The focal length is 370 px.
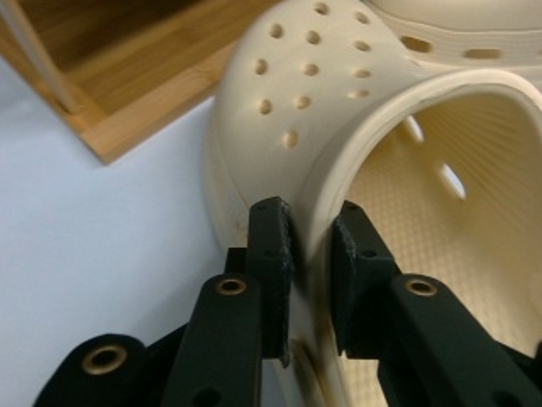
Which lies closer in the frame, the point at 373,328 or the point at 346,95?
the point at 373,328

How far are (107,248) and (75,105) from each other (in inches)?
3.46

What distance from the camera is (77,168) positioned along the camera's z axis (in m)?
0.20

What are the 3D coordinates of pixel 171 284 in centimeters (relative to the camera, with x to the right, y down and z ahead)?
(-4.6, 3.7, 16.9)

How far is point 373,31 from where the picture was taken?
16.9 cm

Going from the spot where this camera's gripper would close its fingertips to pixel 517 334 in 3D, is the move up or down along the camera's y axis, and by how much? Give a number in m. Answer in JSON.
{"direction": "down", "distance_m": 0.048}

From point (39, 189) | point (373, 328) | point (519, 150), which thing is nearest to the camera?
point (373, 328)

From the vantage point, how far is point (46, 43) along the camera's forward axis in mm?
241

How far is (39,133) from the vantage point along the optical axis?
210 millimetres

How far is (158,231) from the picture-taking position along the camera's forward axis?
182 millimetres

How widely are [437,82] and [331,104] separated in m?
0.05

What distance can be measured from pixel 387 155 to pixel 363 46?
58mm

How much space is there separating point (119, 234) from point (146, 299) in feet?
0.12

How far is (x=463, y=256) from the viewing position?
17.3cm

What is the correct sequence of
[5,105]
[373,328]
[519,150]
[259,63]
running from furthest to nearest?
[5,105]
[259,63]
[519,150]
[373,328]

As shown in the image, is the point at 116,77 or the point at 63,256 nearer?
the point at 63,256

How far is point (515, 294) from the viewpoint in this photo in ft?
0.53

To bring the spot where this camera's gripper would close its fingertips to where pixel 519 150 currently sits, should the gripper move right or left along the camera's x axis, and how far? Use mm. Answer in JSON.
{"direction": "right", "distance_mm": 83}

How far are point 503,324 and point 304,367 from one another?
0.12 m

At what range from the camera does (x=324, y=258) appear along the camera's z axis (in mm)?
90

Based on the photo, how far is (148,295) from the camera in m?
0.17

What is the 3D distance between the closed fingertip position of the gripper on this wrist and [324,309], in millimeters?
31

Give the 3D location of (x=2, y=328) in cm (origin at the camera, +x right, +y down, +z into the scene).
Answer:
(-11.7, 5.4, 15.8)

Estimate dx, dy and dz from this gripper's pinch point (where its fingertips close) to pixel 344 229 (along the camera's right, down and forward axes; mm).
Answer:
(7, -1, -29)

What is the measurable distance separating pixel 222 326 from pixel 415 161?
6.29 inches

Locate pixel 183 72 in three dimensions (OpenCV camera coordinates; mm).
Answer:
(-54, -81, 226)

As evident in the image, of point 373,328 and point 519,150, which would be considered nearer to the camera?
point 373,328
